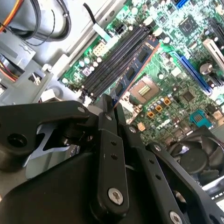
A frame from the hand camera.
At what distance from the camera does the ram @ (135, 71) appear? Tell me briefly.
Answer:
Somewhere near 5.5 inches.
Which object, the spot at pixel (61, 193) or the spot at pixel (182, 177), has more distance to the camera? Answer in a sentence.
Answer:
The spot at pixel (182, 177) is farther.
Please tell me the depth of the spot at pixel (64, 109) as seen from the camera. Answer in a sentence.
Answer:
I'd say 4.0 inches.
